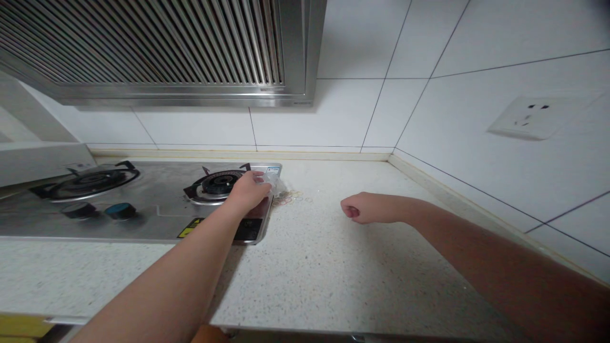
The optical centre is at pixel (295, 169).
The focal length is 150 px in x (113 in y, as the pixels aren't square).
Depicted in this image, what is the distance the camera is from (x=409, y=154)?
0.558 meters

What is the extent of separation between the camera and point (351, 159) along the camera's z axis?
66.8 cm

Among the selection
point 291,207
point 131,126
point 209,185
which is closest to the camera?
point 291,207

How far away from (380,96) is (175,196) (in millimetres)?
753

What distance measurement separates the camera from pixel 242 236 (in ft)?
0.941

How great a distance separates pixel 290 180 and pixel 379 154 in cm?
43.0

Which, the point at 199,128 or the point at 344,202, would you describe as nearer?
the point at 344,202

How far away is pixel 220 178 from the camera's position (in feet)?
1.508

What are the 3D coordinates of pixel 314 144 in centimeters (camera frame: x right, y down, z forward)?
(8.3, -14.4, 63.6)

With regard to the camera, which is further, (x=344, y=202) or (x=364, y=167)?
(x=364, y=167)

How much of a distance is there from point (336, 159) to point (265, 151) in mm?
326

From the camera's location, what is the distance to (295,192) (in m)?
0.435

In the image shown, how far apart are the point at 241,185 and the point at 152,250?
0.728 feet

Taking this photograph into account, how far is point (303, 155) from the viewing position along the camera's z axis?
67.5 centimetres

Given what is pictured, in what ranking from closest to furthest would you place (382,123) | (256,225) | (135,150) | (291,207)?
(256,225) < (291,207) < (382,123) < (135,150)

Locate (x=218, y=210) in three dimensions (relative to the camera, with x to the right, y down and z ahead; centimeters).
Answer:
(-12.8, 9.1, 24.8)

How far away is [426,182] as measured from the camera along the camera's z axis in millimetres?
451

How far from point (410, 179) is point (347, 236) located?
14.91 inches

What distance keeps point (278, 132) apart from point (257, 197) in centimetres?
42.1

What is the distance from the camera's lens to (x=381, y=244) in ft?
0.929

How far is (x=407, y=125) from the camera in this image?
1.824ft

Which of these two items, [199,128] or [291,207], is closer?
[291,207]

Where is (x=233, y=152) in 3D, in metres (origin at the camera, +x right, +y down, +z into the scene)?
(-0.276, -0.101, 0.673)
